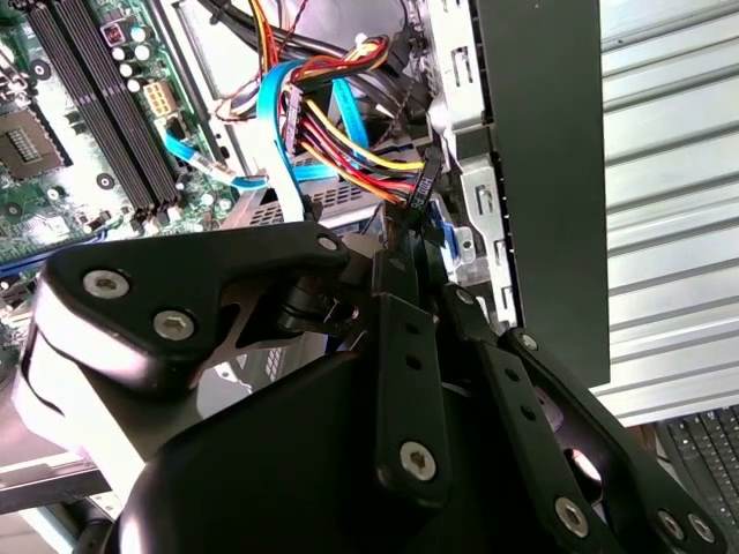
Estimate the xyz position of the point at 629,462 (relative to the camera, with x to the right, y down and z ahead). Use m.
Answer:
(0.052, 0.037, 0.090)

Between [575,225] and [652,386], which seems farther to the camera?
[652,386]

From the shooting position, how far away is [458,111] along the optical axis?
0.520 feet

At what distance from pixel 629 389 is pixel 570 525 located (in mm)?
465

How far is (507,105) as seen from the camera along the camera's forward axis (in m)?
0.15

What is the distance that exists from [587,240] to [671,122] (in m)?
0.23

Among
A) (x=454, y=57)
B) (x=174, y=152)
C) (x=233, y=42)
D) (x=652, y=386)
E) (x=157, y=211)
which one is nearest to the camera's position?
(x=454, y=57)

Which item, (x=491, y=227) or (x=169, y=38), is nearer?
(x=491, y=227)

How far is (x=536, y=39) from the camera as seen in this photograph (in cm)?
14.3

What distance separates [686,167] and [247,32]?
329 millimetres

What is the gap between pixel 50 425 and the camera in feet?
0.25

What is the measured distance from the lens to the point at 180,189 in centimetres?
32.8

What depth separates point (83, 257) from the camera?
0.07m

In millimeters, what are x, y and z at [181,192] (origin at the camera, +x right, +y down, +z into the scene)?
(-135, -60, 330)

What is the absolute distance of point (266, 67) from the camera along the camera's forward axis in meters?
0.24

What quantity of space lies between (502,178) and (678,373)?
405mm

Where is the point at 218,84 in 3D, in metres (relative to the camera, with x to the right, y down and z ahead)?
(-0.101, -0.128, 0.307)

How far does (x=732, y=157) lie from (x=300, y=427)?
412 millimetres

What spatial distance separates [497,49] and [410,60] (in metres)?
0.12

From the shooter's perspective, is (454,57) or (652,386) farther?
(652,386)

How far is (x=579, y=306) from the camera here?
194 mm

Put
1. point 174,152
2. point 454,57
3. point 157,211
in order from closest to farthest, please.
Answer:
point 454,57
point 174,152
point 157,211

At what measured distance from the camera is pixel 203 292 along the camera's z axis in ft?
0.26
